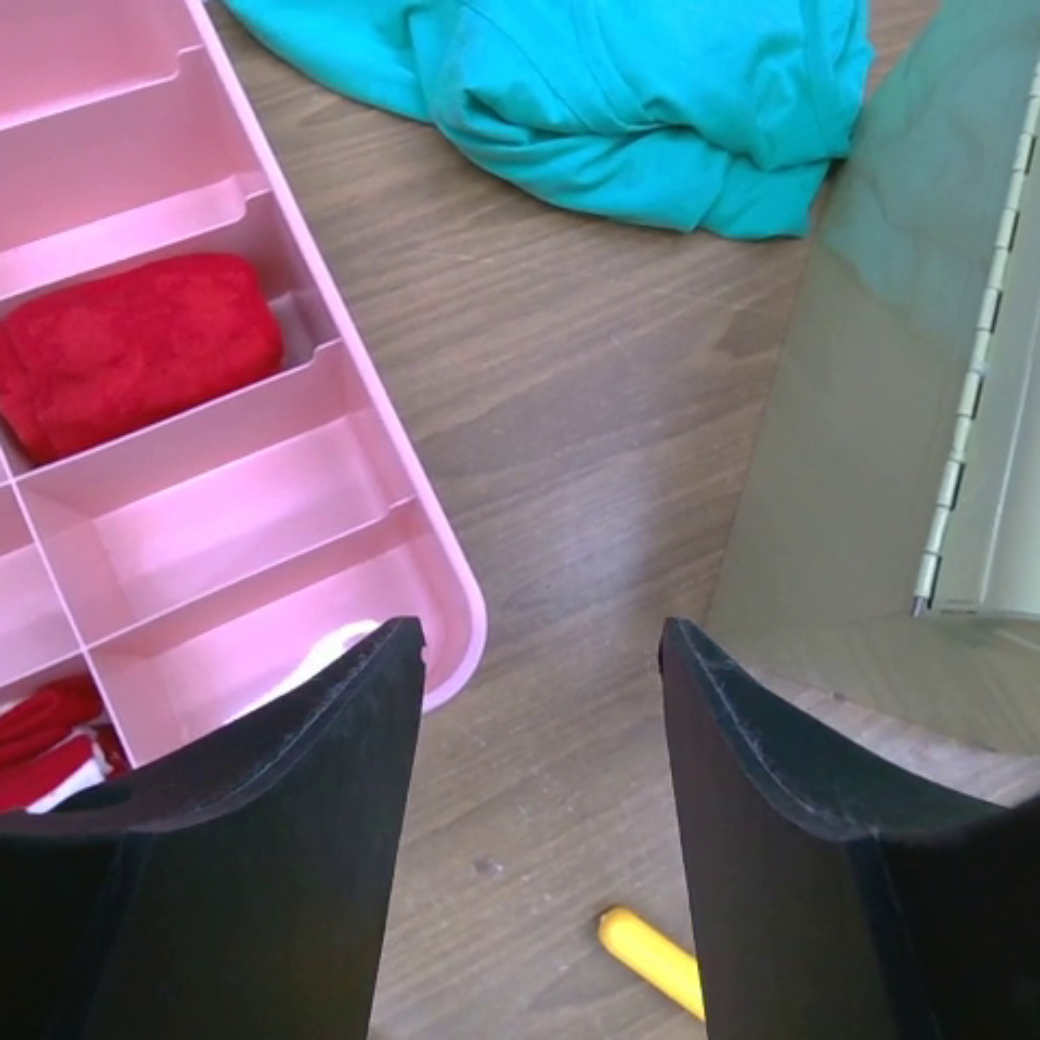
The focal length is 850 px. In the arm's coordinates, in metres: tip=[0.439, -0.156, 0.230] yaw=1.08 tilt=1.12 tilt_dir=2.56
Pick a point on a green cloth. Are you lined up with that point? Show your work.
Green cloth: pixel (612, 87)
Where the gripper would land if lowered straight down: (465, 692)
Offset right in the image ≈ 0.050 m
Offset up in the image ≈ 0.246 m
Image right, in the arm's axes = (cos(yaw), sin(yaw)) = (cos(1.08), sin(1.08)) = (0.471, 0.882)
Image up, in the arm's axes = (-sin(yaw), cos(yaw)) = (-0.882, 0.471)
Move = offset right · image right + offset up · image up = 0.050 · (0.471, 0.882) + 0.246 · (-0.882, 0.471) = (-0.193, 0.160) m
New position = tip + move = (0.439, -0.156) + (-0.193, 0.160) = (0.246, 0.004) m
Distance to move = √((-0.193)² + 0.160²) = 0.251 m
Lined up (within 0.02 m)? 0.251 ≥ 0.02, so no
